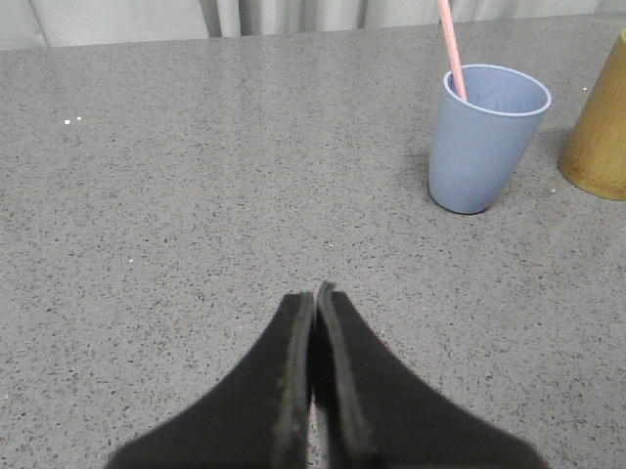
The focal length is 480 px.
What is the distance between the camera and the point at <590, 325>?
Approximately 13.1 inches.
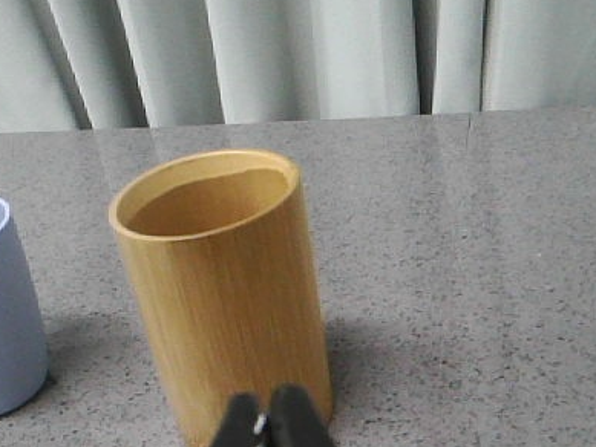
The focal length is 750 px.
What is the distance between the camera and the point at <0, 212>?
Approximately 15.4 inches.
